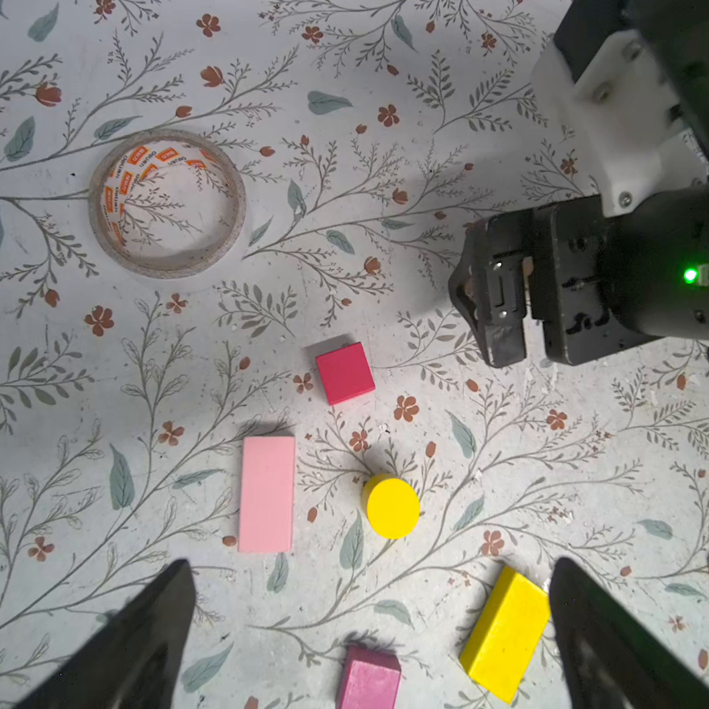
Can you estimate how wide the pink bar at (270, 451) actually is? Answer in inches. 1.2 inches
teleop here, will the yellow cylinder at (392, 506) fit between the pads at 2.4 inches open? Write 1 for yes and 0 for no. 1
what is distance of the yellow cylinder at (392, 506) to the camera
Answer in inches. 8.7 inches
